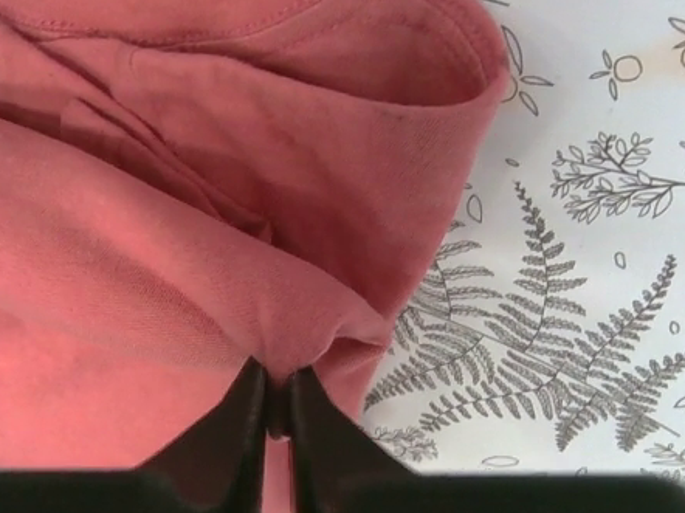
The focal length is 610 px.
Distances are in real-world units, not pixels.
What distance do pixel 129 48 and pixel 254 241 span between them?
6.4cm

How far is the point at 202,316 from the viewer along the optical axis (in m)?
0.146

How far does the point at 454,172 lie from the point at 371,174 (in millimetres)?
20

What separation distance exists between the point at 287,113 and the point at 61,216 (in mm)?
64

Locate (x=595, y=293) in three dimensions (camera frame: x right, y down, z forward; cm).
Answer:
(7.0, 1.1, 17.5)

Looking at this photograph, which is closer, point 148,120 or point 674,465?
point 148,120

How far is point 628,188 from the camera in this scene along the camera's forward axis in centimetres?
15.8

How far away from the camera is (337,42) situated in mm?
149

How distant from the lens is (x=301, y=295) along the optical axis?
0.453 ft

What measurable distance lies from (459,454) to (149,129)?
0.505 ft

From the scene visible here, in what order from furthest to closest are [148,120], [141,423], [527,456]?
[527,456]
[141,423]
[148,120]

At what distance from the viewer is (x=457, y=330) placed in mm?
194

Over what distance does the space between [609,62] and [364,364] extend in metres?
0.094

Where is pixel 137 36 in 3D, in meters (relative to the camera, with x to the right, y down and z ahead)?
(-0.055, -0.059, 0.161)

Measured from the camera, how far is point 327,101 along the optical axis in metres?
0.148

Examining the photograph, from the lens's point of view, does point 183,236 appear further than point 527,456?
No

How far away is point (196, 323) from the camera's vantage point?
0.148m

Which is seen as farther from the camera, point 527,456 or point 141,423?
point 527,456

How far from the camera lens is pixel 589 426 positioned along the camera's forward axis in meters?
0.199

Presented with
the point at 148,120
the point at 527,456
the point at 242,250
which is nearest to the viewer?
the point at 242,250

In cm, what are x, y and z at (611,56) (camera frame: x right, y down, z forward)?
(6.0, -4.5, 14.5)

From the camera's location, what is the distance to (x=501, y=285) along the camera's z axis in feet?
0.597

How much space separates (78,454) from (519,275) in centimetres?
15.8
